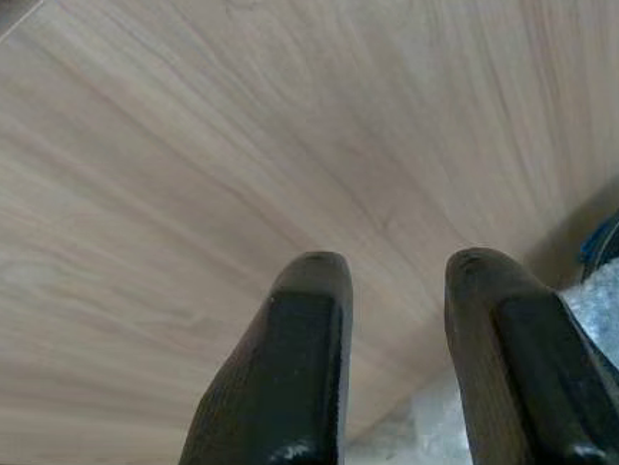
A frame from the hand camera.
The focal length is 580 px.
What's the z-distance of the spot at (403, 33) from the camera in cm?
I'd estimate 29.7 cm.
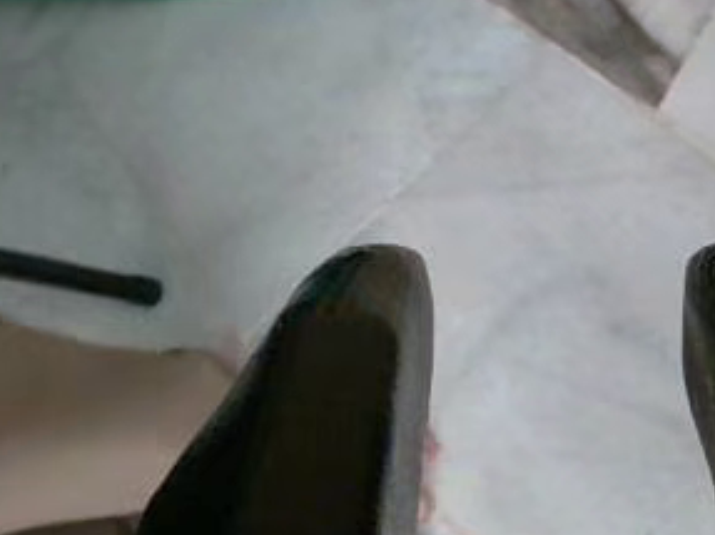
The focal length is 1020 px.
What's the z-distance of the spot at (711, 113) from the camera in cm?
I'd estimate 68.4 cm.
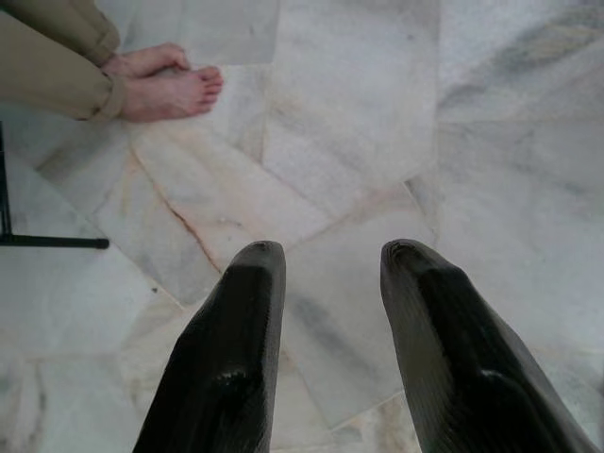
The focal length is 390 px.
What's the z-distance of the spot at (358, 379) from the camera in cm?
I'd estimate 67.8 cm.
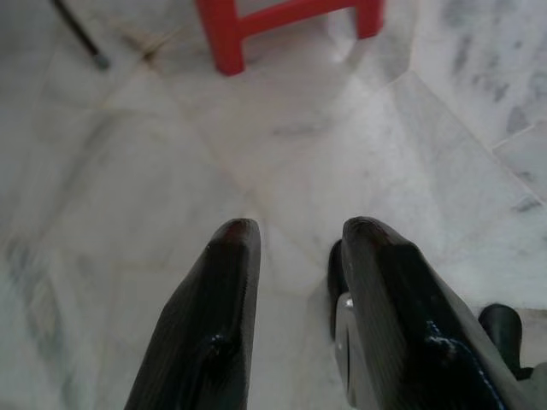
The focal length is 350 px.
What's the z-distance of the spot at (27, 262) from the camera in cm?
I'd estimate 75.4 cm.
